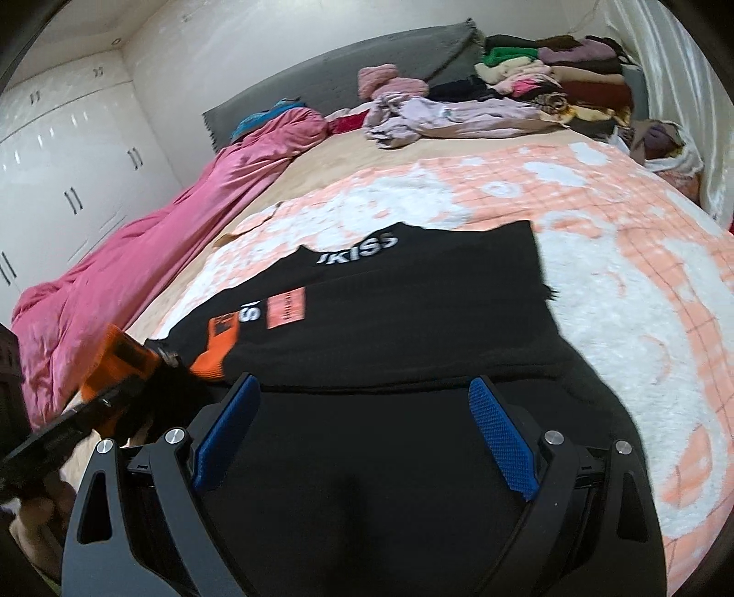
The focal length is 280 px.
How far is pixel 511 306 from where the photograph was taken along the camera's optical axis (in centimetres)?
19.5

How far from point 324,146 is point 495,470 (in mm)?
1435

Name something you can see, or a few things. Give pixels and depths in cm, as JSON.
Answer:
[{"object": "orange cuff", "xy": [213, 353], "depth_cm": 26.3}]

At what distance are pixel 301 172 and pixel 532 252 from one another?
0.88 metres

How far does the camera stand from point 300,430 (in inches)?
7.36

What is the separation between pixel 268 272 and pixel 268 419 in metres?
0.20

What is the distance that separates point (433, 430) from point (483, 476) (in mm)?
44

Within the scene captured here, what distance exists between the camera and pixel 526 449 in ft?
0.21

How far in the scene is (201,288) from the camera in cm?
44.8

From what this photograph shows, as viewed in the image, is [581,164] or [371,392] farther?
[581,164]

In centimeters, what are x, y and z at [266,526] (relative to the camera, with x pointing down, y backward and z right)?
(14.8, -13.3, -6.5)

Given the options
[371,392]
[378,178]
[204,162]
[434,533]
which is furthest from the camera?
[204,162]

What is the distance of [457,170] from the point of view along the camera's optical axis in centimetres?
47.2

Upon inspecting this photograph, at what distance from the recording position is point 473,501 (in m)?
0.12

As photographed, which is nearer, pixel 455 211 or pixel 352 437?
pixel 352 437

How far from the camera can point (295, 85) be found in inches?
59.77

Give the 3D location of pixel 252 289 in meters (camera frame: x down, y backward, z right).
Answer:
(-0.016, -0.327, -0.139)

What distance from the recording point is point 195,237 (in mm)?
658
